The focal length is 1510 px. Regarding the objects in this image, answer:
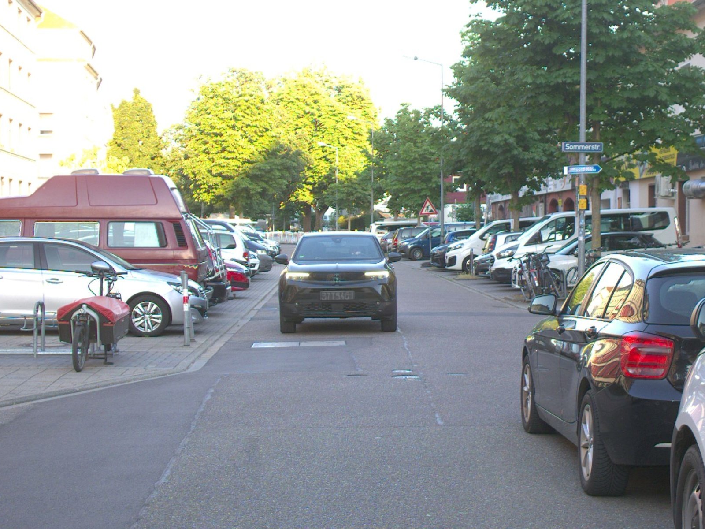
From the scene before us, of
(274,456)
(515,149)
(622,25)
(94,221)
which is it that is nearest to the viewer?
(274,456)

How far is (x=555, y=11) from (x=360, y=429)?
2163cm

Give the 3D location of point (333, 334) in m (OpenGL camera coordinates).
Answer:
(-0.29, -1.03, -22.28)

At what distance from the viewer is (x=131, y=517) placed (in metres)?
8.26

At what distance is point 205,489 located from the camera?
29.9 ft

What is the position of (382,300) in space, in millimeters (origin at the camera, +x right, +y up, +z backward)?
(445, -532, -22323)

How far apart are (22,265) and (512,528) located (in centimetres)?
1558

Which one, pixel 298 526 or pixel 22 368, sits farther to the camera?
pixel 22 368

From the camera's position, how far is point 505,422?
12190 millimetres

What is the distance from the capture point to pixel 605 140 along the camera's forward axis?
2998cm

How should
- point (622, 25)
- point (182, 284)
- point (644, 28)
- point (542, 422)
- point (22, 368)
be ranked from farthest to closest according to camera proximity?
point (622, 25)
point (644, 28)
point (182, 284)
point (22, 368)
point (542, 422)

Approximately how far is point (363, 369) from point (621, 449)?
27.9 ft

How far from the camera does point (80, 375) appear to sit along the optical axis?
16294mm

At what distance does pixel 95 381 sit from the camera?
15.8 meters

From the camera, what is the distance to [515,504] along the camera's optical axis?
28.3ft

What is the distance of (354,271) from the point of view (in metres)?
22.3

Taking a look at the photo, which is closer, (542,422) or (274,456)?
(274,456)

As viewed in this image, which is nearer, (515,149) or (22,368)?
(22,368)

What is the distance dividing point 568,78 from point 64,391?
63.5ft

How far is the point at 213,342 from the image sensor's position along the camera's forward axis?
21.0 m

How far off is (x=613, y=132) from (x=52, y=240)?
597 inches

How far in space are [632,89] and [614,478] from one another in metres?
27.7

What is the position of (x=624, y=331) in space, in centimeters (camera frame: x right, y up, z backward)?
(154, -37, -850)
